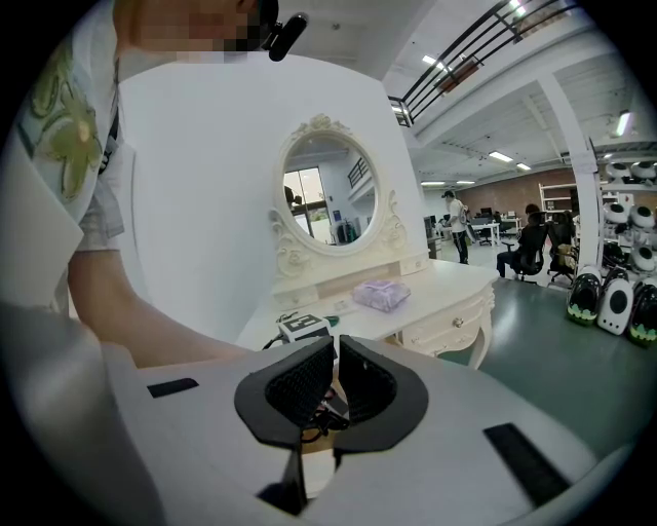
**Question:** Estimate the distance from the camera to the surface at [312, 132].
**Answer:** 61.4 cm.

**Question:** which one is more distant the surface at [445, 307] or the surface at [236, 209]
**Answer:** The surface at [236, 209].

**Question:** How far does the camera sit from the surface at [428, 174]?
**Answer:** 390.1 cm.

